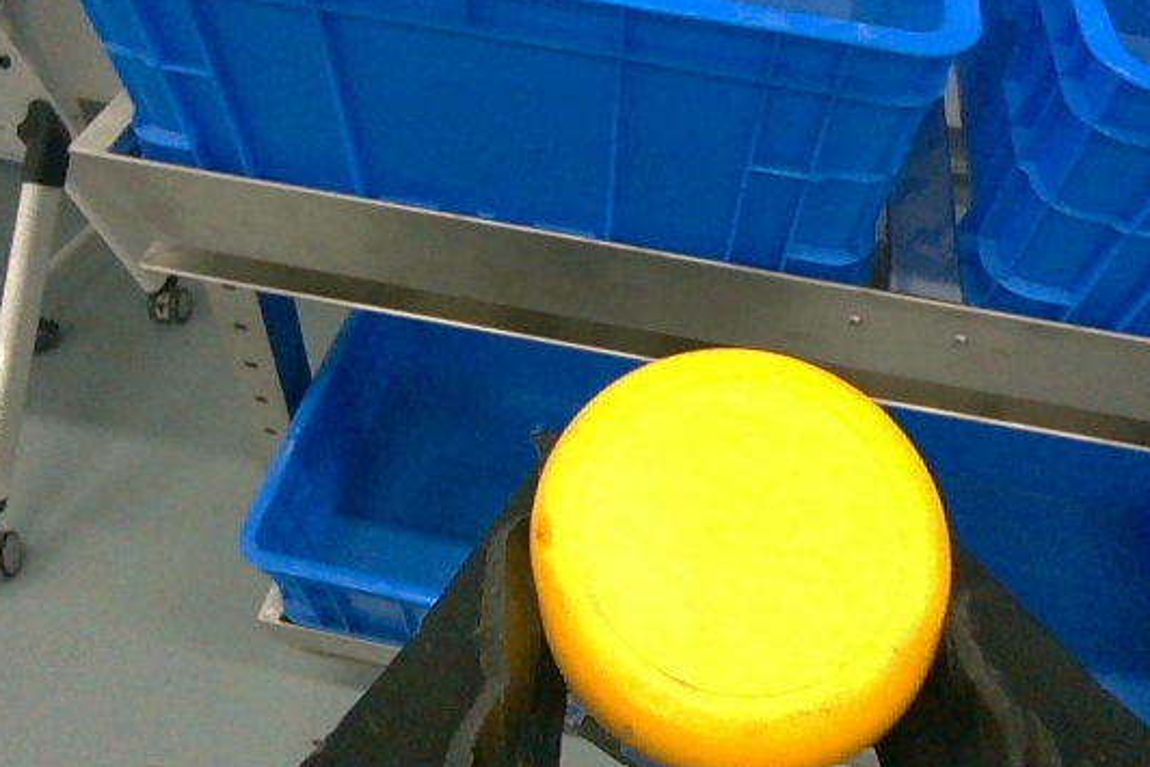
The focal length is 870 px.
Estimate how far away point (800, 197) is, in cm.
41.1
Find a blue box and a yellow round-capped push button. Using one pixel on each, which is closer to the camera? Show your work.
Blue box: pixel (500, 9), depth ~ 36.2 cm
Yellow round-capped push button: pixel (740, 543), depth ~ 7.3 cm
Comparison: 7.3 < 36.2
Closer: yellow round-capped push button
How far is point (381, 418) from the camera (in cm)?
95.1
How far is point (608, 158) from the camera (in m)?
0.415
